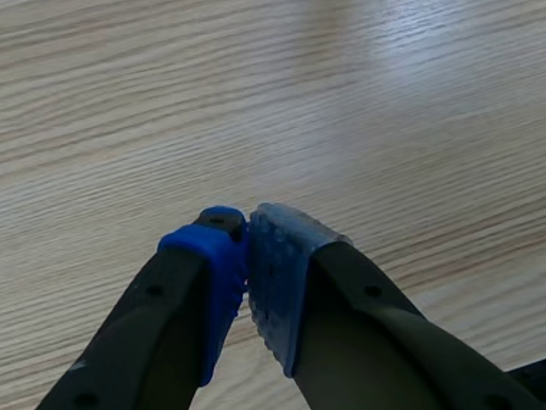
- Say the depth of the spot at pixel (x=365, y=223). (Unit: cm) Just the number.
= 21.9
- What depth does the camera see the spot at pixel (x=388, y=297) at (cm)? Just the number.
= 9.5
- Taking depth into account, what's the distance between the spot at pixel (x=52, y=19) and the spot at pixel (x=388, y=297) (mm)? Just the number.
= 203
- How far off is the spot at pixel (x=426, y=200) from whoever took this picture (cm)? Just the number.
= 22.3
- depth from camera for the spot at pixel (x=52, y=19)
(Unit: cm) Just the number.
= 23.3
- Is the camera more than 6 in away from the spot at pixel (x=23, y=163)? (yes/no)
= Yes.
